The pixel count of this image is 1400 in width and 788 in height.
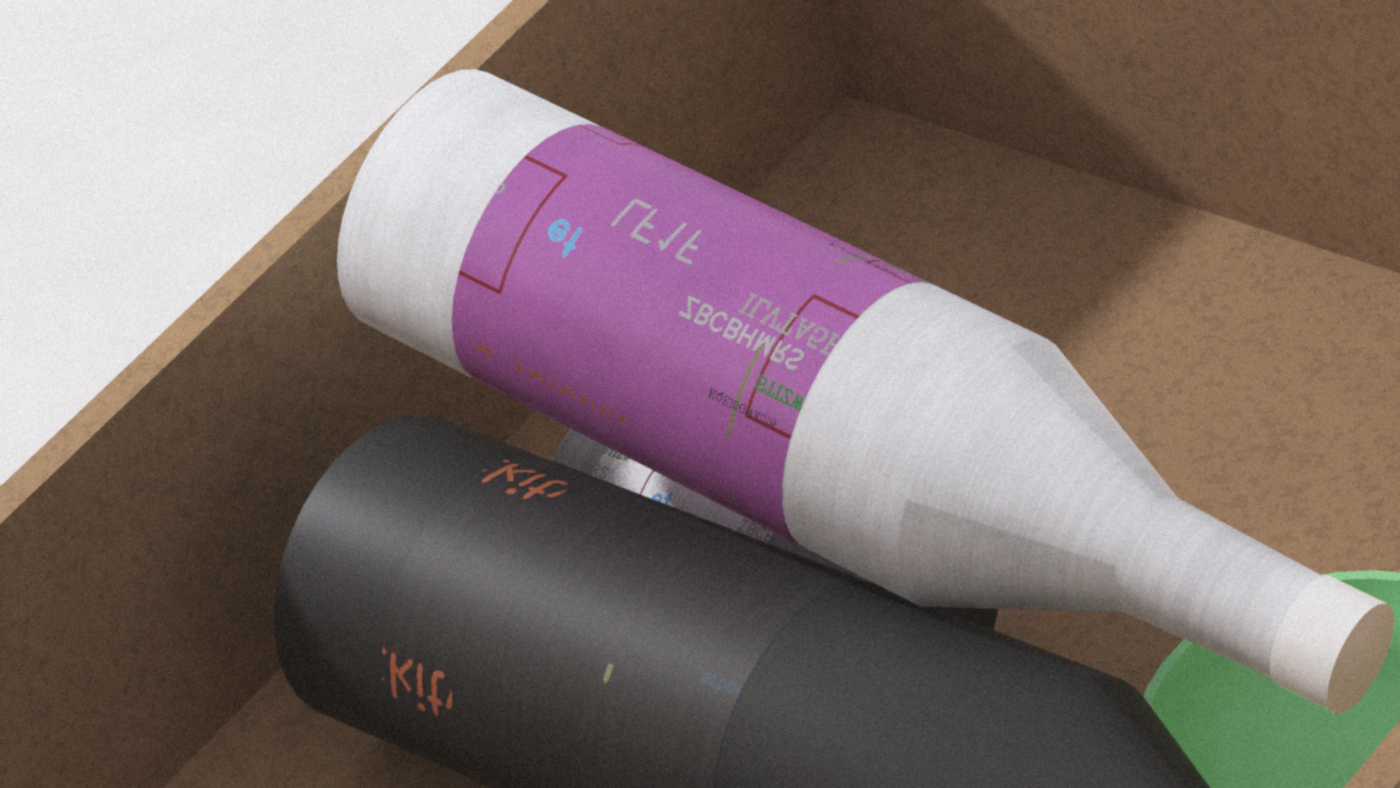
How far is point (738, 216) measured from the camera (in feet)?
4.889

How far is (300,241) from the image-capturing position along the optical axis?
62.34 inches

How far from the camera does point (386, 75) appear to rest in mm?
1831

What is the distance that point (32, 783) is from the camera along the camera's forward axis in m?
1.561

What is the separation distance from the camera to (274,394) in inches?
62.74

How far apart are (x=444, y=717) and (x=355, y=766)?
0.274 ft

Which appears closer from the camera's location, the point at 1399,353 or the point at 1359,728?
the point at 1359,728

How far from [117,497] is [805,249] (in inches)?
8.29

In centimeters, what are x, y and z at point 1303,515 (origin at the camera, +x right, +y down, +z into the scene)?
(16.7, 3.4, 158.1)

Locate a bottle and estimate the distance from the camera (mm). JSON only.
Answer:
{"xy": [805, 384], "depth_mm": 1453}

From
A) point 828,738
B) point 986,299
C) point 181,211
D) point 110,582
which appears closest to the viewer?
point 828,738

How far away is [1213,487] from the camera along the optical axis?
1598 mm

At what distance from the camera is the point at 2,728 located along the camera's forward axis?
5.069ft

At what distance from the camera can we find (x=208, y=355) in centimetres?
156.7

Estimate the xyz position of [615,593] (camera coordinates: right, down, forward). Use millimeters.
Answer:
(-22, 52, 1486)

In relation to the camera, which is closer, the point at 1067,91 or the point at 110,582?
the point at 110,582

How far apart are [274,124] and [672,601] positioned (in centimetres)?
39.6

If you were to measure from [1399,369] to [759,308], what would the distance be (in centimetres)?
23.7
